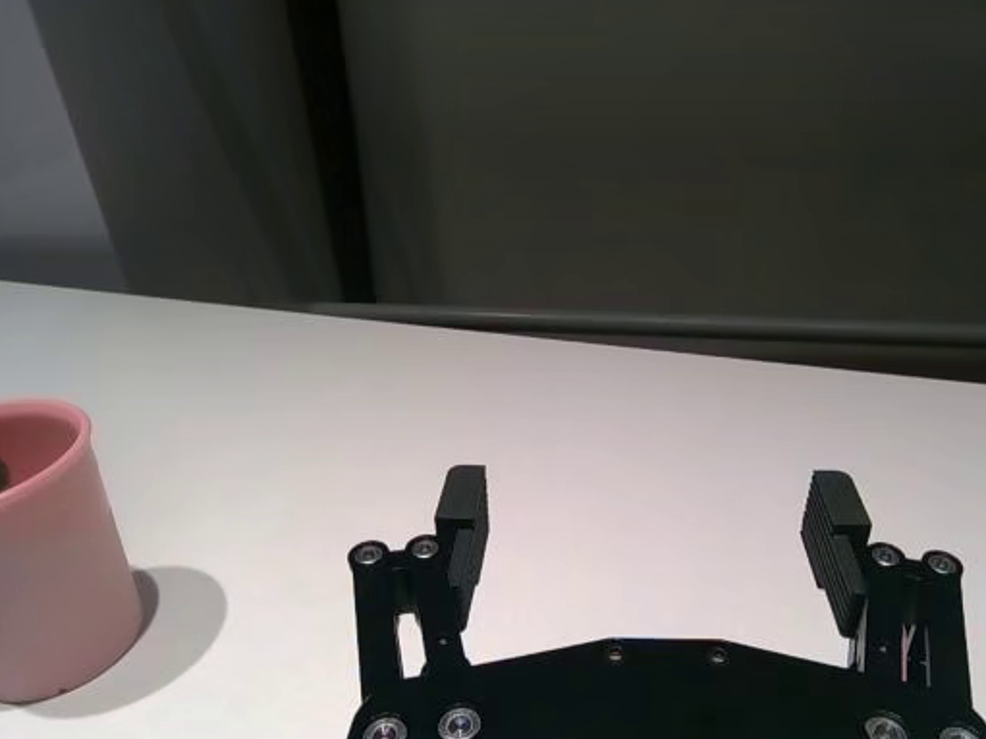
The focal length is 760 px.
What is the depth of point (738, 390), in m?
0.426
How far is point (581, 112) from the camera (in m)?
0.855
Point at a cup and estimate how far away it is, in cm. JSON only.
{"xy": [35, 550], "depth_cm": 22.7}
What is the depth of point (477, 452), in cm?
37.6
